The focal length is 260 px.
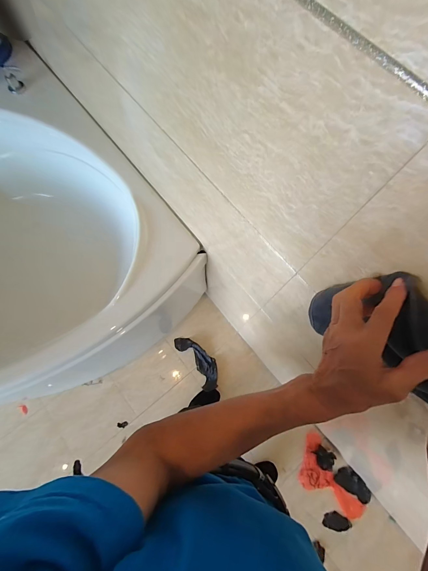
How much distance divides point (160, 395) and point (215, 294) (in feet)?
1.706

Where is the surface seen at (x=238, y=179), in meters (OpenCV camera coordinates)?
(0.039, -0.169, 0.414)

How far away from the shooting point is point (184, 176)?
1.919 ft

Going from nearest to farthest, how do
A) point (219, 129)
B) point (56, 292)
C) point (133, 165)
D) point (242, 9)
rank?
point (242, 9), point (219, 129), point (133, 165), point (56, 292)

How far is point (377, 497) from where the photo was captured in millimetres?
1047

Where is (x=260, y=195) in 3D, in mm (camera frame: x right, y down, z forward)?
(70, -135, 389)

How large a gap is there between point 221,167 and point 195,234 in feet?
1.218

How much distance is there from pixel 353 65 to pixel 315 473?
1.335 meters

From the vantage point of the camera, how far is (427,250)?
0.233 meters

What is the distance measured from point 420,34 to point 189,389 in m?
1.207

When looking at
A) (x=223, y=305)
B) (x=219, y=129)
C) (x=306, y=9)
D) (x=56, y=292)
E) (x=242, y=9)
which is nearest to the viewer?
(x=306, y=9)

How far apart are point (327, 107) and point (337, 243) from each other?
0.490ft

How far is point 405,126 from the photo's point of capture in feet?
0.615

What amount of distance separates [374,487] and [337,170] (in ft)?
4.444

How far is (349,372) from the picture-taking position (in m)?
0.262

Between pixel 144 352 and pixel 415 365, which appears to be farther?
pixel 144 352

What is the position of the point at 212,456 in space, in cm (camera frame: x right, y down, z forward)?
(-0.1, 18.1, 27.5)

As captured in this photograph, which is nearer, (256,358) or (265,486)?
(265,486)

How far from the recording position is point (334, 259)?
34.6 cm

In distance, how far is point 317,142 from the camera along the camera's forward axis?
0.831 ft

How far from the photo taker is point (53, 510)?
0.546 ft

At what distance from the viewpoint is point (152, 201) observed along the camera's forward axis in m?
0.824

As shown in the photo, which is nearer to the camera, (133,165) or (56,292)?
(133,165)
